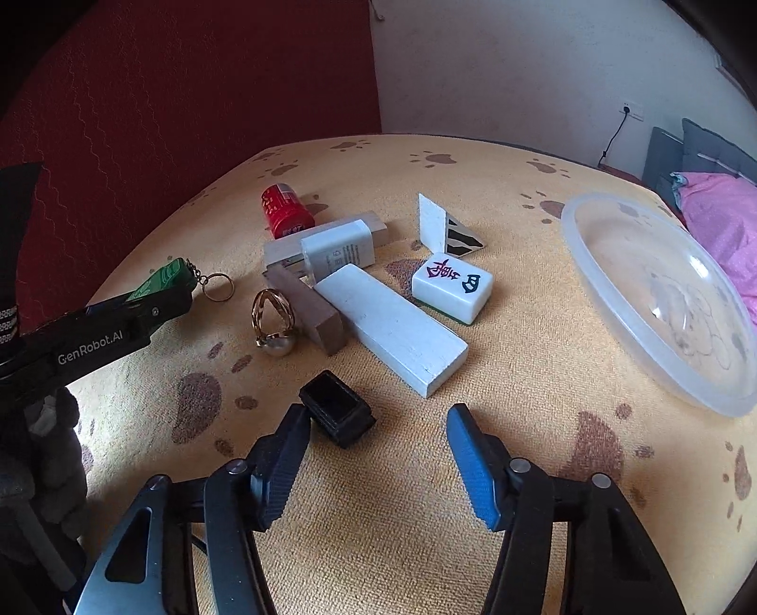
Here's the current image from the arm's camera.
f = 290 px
[request] Reading the image from its top edge downward, does the white block at [392, 326] come before the striped wedge at [444, 227]?
[reply] No
[request] If the two were slid sideways, each keeping its distance from the camera, until they overlapped in the picture, which of the small black cap at [338, 414] or the white charger at [338, 252] would be partly hidden?
[reply] The white charger
